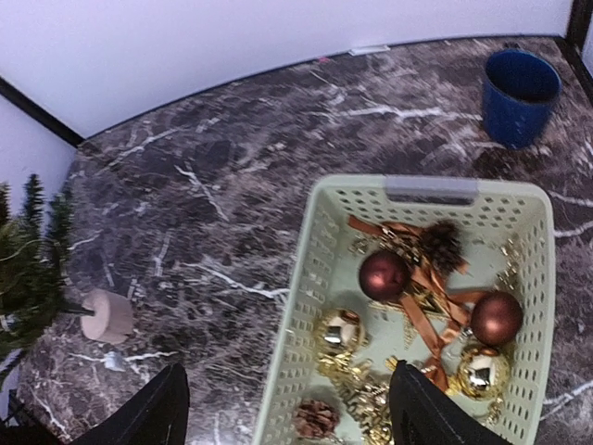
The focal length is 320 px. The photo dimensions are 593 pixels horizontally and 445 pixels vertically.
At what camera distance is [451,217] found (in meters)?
0.27

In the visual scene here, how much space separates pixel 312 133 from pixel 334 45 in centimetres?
19.3

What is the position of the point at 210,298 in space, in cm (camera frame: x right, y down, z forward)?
(-9.7, 9.5, 38.1)

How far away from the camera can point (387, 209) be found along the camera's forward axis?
0.29m

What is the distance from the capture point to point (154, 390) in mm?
73

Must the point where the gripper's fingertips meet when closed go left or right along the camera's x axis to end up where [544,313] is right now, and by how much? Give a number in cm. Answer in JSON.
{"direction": "right", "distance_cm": 18.8}

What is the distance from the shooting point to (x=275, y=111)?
0.47 meters

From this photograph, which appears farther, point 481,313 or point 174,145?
point 174,145

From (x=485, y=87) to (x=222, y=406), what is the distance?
17.89 inches

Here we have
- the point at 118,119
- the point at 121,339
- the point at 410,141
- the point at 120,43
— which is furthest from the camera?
the point at 118,119

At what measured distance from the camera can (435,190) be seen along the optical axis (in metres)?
0.24

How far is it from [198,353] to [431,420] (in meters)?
0.35

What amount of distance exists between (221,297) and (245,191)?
0.14m

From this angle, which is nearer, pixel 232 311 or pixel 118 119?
pixel 232 311

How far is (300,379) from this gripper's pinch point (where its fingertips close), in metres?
0.20

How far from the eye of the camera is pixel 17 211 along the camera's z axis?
612 mm

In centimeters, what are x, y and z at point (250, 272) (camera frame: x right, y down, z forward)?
(-4.5, 5.8, 37.5)

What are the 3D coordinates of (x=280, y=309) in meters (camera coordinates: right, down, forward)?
(-0.009, 0.095, 0.341)

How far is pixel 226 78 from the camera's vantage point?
56.8cm

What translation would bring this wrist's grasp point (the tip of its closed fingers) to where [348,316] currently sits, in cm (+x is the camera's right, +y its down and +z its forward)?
(5.4, 3.1, 17.7)

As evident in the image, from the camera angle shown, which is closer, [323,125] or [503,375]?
[503,375]

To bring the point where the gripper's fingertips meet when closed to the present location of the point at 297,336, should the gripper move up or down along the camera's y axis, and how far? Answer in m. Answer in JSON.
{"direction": "down", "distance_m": 0.045}

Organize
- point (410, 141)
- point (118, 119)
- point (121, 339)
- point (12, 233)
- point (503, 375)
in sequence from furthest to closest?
1. point (118, 119)
2. point (121, 339)
3. point (410, 141)
4. point (12, 233)
5. point (503, 375)

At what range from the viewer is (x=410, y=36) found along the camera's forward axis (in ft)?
1.42

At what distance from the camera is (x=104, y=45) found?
0.48 m

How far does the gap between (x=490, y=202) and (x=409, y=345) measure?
0.15 m

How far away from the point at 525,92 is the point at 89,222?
2.512 feet
